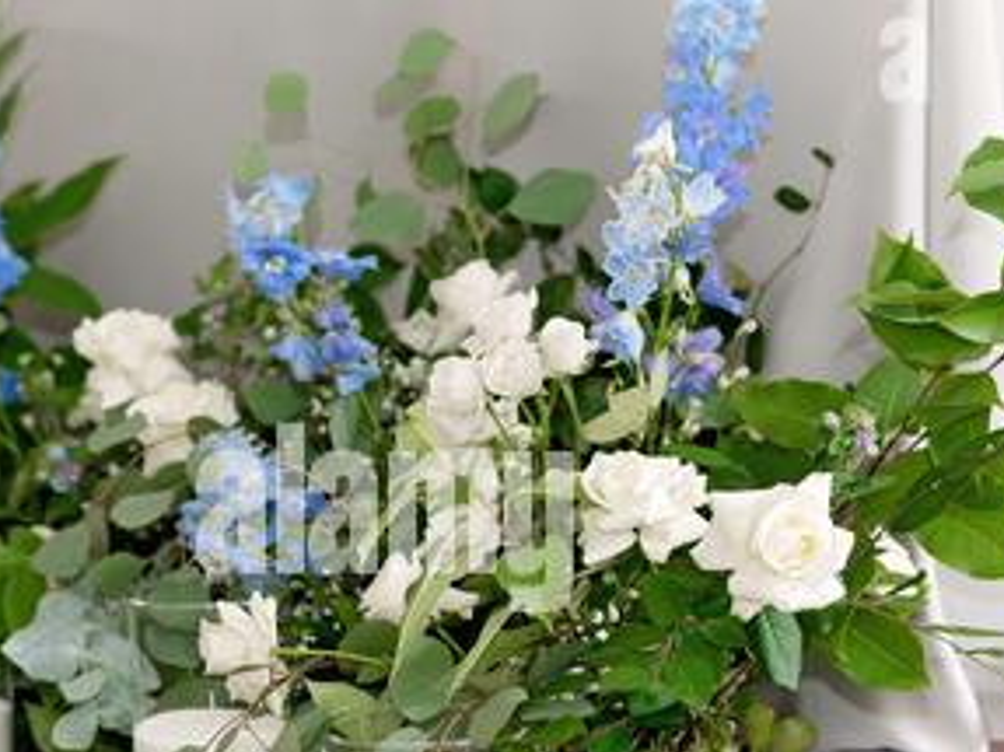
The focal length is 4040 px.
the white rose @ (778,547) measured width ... 0.08 m
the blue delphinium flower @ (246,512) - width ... 0.08 m
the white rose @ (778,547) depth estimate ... 2.07 m
